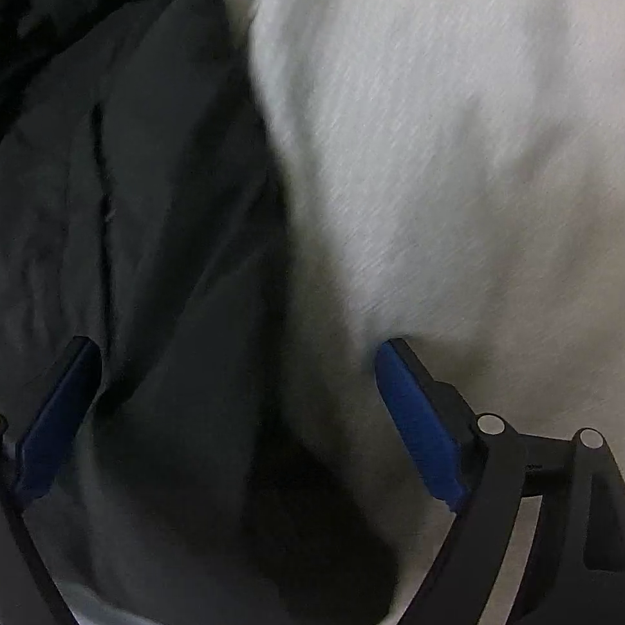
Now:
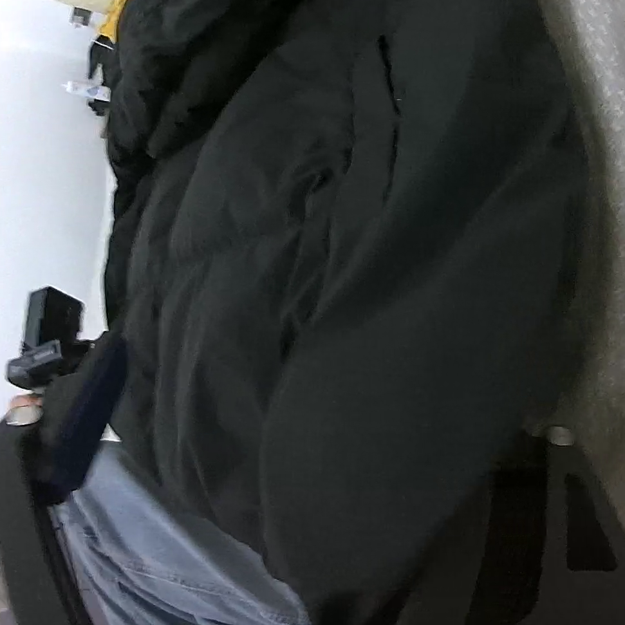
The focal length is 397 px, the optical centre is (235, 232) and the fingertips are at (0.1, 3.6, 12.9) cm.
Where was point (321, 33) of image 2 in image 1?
[50, 104]
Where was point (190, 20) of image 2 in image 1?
out of view
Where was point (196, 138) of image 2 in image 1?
out of view
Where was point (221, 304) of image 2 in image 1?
out of view
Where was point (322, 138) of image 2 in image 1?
[45, 213]
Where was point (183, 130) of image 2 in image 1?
out of view
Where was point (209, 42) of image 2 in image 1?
out of view
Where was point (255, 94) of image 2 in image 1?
out of view
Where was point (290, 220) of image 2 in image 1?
[21, 295]
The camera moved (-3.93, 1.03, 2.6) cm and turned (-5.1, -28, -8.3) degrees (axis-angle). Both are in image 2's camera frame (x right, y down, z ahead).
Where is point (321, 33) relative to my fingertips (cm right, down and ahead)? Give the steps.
Match in image 1: (50, 104)
Lens distortion: too large to triangulate
Estimated depth ≈ 21.7 cm
Right of the camera ≈ 5.2 cm
Down from the camera ≈ -12.1 cm
From the fingertips = (right, down, depth) - fingertips = (5.2, -12.1, 21.7) - (0.1, 3.6, 12.9) = (5.1, -15.7, 8.8) cm
Is that point where the fingertips would close? no
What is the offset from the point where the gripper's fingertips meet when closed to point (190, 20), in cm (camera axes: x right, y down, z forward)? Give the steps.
Match in image 1: out of view, so can't triangulate
Estimated depth ≈ 27.1 cm
Right of the camera ≈ -3.5 cm
Down from the camera ≈ -16.2 cm
From the fingertips = (right, down, depth) - fingertips = (-3.5, -16.2, 27.1) - (0.1, 3.6, 12.9) = (-3.6, -19.8, 14.2) cm
Is that point where the fingertips would close? no
